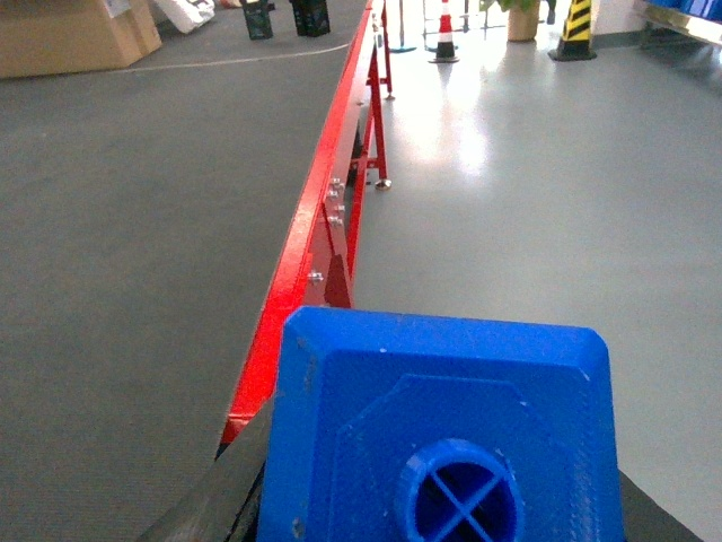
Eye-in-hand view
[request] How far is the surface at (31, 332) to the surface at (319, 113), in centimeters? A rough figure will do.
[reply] 65 cm.
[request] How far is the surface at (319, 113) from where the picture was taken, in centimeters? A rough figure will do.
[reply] 93 cm.
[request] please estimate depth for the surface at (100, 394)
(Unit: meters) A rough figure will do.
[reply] 0.41 m.
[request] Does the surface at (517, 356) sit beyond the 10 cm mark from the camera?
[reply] Nope.
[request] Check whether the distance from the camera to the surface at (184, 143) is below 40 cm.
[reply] Nope.
